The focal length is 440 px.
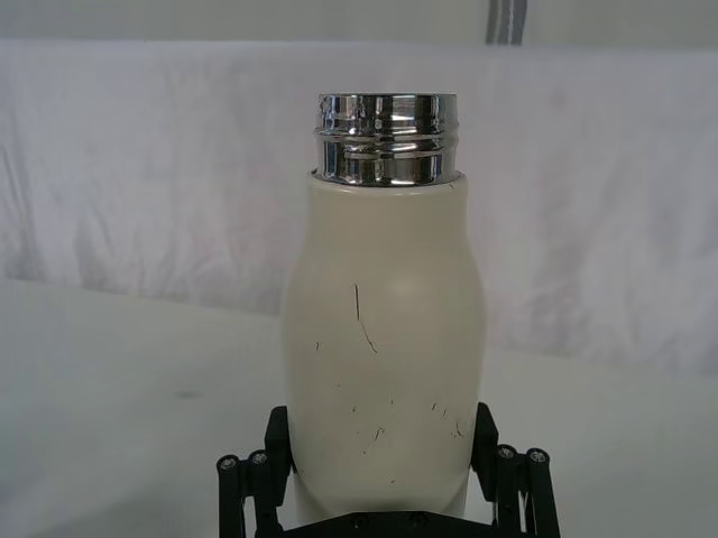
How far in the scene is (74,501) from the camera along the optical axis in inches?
11.18

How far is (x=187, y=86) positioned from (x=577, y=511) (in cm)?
57.3

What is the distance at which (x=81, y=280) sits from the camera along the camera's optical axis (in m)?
0.670

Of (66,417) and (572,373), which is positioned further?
(572,373)

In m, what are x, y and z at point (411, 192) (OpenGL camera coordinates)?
(0.012, 0.022, -0.114)

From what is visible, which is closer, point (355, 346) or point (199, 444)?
point (355, 346)

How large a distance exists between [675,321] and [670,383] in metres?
0.101

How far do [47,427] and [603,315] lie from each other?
0.559m

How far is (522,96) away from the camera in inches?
17.86

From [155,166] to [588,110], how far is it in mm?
517

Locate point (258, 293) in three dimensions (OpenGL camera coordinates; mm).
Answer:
(-144, -23, -607)

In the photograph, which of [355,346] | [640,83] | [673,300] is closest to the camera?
[355,346]

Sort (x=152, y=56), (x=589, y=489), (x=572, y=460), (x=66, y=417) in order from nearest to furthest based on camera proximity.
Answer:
1. (x=589, y=489)
2. (x=572, y=460)
3. (x=66, y=417)
4. (x=152, y=56)

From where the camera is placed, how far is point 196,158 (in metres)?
0.557

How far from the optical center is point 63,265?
66.8 centimetres

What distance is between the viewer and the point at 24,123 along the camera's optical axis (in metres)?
0.596

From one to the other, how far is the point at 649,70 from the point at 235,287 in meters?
0.539

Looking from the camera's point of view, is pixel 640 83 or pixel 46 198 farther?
pixel 46 198

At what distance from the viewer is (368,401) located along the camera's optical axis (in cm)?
13.0

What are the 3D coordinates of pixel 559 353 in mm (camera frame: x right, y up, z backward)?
(239, -95, -538)

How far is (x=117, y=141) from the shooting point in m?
0.574

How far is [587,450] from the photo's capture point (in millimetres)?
344

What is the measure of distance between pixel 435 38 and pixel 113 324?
594 millimetres
